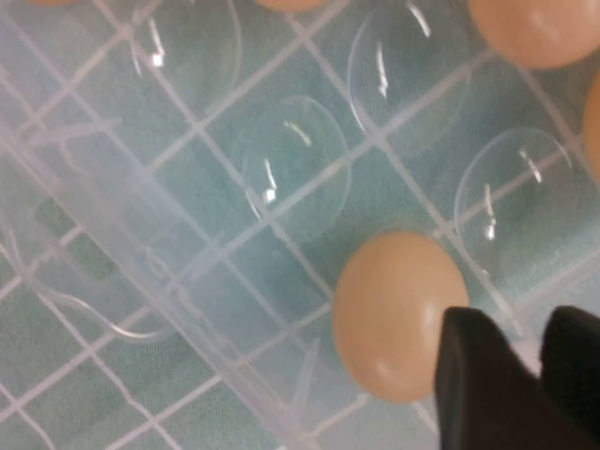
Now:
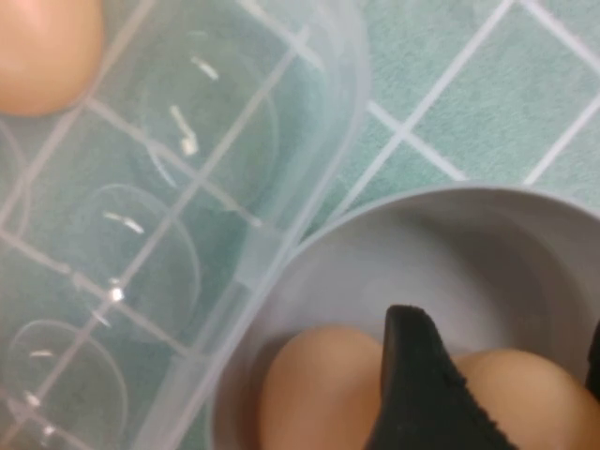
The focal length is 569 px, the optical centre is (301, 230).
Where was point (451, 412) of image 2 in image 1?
on the gripper
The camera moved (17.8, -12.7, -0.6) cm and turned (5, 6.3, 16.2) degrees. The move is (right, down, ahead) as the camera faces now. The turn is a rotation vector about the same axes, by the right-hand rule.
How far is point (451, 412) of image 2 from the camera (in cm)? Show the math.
In image 1: it moves with the camera, so can't triangulate
Depth by eye ≈ 7.3 cm
